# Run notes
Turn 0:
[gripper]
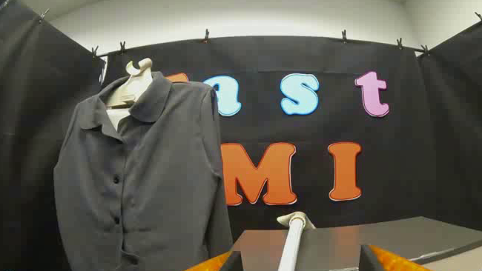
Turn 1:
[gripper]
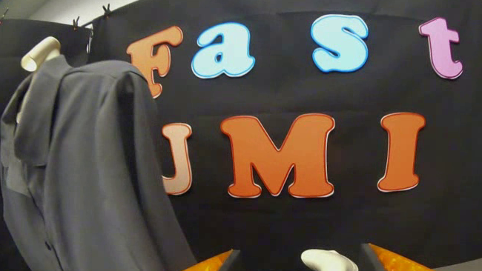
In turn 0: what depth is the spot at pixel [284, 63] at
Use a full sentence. The depth of the spot at pixel [284, 63] is 48.6 in.
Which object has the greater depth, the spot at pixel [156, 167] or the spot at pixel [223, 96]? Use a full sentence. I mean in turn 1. Comparing the spot at pixel [223, 96] and the spot at pixel [156, 167], the more distant object is the spot at pixel [223, 96].
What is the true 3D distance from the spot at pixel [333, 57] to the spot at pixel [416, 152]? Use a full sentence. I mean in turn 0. The segment joining the spot at pixel [333, 57] and the spot at pixel [416, 152] has a length of 30.3 in.
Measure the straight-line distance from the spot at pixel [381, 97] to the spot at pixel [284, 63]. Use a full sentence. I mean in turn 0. The distance of the spot at pixel [381, 97] from the spot at pixel [284, 63] is about 22.3 in.
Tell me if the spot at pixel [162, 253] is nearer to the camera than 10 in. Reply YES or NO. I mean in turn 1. YES
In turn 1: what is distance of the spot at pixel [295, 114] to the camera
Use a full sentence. The camera's distance to the spot at pixel [295, 114] comes out to 30.7 in.
